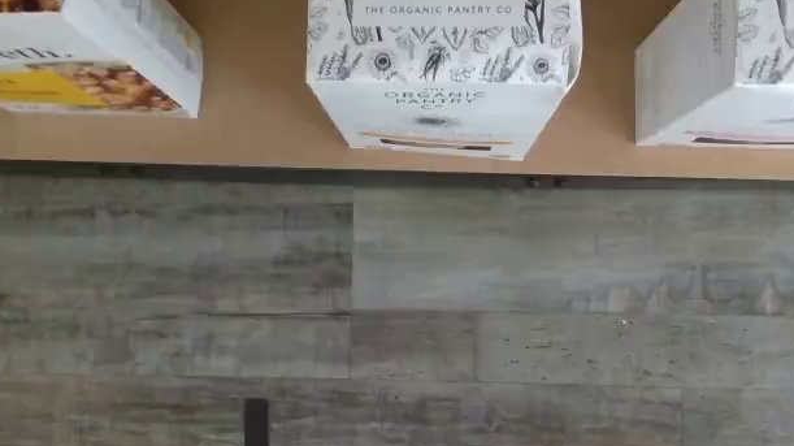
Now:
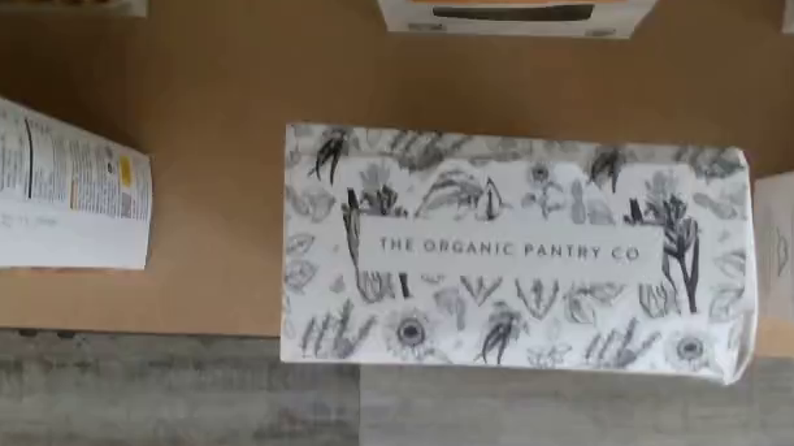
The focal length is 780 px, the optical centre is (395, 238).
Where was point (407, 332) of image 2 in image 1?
[380, 61]
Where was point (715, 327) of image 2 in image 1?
[554, 50]
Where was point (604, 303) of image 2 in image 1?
[493, 39]
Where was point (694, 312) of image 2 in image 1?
[542, 42]
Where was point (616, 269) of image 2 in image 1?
[499, 18]
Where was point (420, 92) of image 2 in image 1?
out of view
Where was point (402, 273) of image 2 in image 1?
[377, 27]
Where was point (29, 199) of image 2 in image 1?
[138, 23]
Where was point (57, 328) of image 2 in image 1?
[131, 162]
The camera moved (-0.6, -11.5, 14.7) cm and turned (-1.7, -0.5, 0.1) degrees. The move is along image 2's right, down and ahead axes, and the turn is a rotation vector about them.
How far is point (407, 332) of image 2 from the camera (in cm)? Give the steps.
Match in image 1: (380, 61)
Lens distortion: small
Corrected for the turn = (380, 61) rotated by (1.7, 0.5, -0.1) degrees = (386, 37)
Parallax in y = 37 − 332 = -295 px
Pixels from centre = 37 − 238 = -201 px
Depth = (focal length × move down − pixels from centre × move ahead) ÷ parallax = (780 × (-11.5) − (-201) × 14.7) ÷ (-295) = (-8970 − (-2954.7)) ÷ (-295) = -6015.3 ÷ (-295) = 20.4 cm
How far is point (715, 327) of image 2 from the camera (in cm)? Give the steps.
Match in image 1: (554, 50)
Lens distortion: small
Corrected for the turn = (554, 50) rotated by (1.7, 0.5, -0.1) degrees = (562, 25)
Parallax in y = 25 − 327 = -302 px
Pixels from centre = 25 − 238 = -213 px
Depth = (focal length × move down − pixels from centre × move ahead) ÷ parallax = (780 × (-11.5) − (-213) × 14.7) ÷ (-302) = (-8970 − (-3131.1)) ÷ (-302) = -5838.9 ÷ (-302) = 19.3 cm
